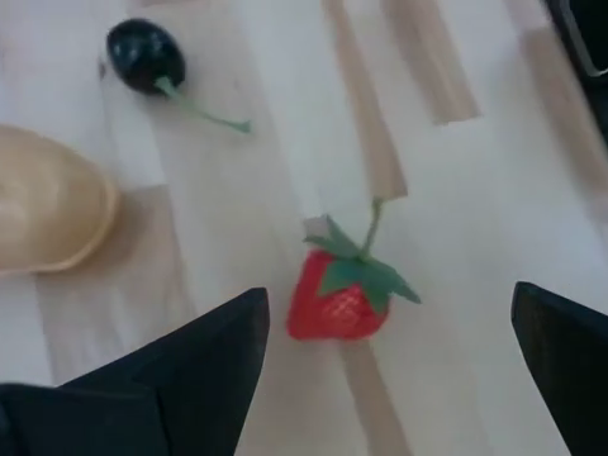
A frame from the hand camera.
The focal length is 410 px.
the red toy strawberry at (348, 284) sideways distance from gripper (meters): left by 0.01
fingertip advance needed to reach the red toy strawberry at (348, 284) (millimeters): 13
